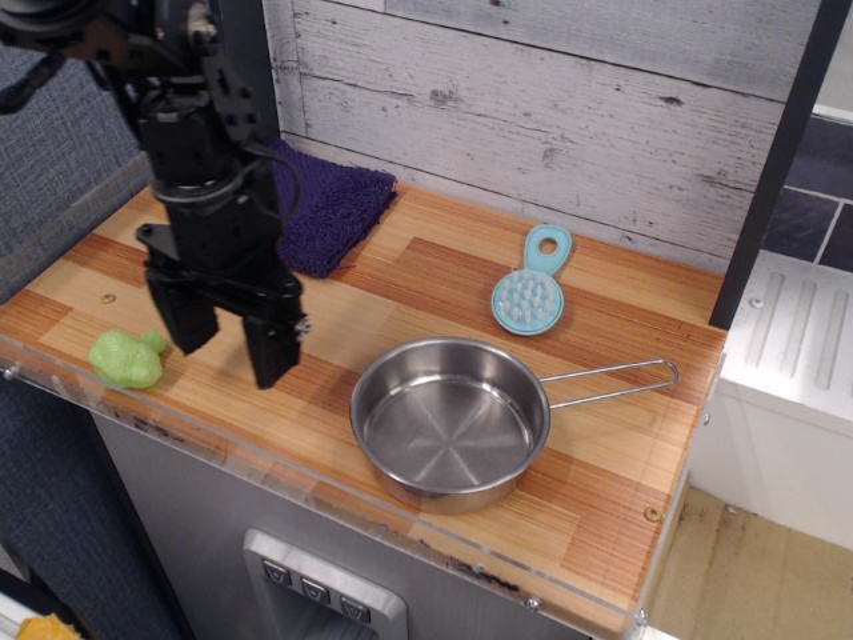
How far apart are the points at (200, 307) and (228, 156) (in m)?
0.101
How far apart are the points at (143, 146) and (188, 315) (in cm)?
10.3
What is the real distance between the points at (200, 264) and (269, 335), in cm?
4.6
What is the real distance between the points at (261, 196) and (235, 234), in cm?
2.2
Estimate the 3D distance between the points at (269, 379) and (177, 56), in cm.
16.4
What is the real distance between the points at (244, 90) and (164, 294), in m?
0.114
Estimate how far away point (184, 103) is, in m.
0.335
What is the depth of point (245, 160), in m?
0.369
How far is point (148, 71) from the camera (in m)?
0.310
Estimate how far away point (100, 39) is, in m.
0.270
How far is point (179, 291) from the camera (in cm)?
41.1
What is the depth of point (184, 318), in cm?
42.1
